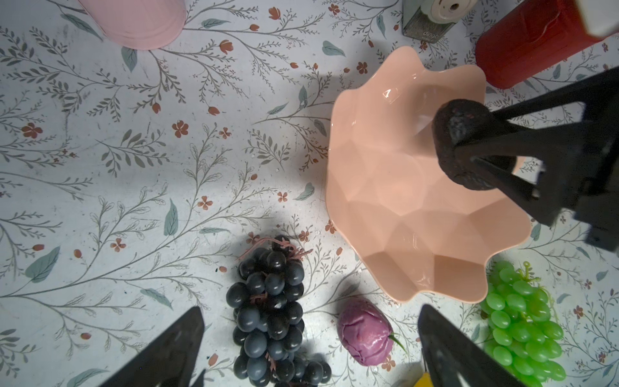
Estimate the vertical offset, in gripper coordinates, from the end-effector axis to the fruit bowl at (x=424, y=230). 73 mm down
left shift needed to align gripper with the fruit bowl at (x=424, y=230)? no
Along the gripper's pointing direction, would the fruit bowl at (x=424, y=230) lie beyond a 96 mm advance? yes
